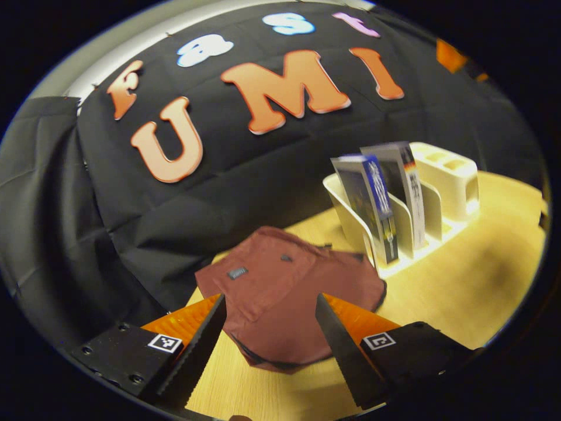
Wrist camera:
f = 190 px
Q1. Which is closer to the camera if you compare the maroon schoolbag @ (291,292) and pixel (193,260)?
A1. the maroon schoolbag @ (291,292)

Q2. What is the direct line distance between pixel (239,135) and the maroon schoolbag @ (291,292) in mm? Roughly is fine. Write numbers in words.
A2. five hundred twenty-three millimetres

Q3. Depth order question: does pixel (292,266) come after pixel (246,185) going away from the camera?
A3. no

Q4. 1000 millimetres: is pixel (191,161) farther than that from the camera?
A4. no

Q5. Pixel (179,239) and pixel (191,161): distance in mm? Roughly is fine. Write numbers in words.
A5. three hundred forty-nine millimetres

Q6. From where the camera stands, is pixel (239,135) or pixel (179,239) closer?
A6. pixel (239,135)

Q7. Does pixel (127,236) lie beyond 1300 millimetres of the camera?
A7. no

